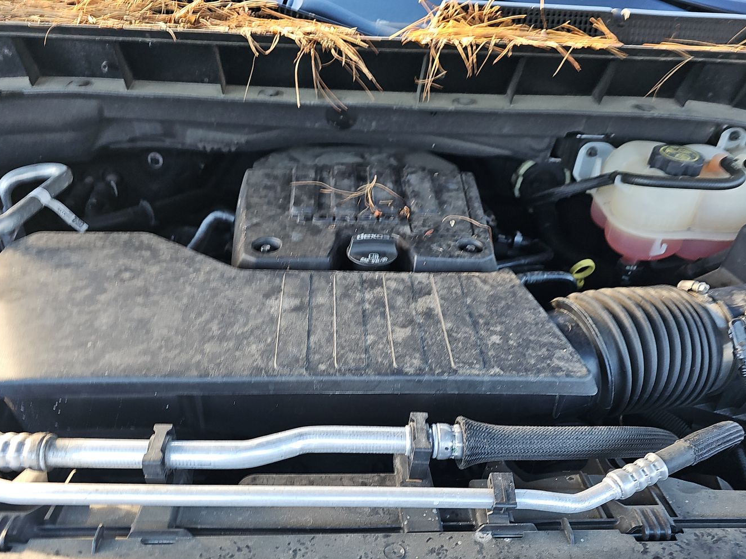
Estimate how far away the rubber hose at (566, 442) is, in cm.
45.7
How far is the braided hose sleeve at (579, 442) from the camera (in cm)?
45.7
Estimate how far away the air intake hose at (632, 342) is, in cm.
62.0
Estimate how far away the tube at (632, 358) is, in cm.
62.0
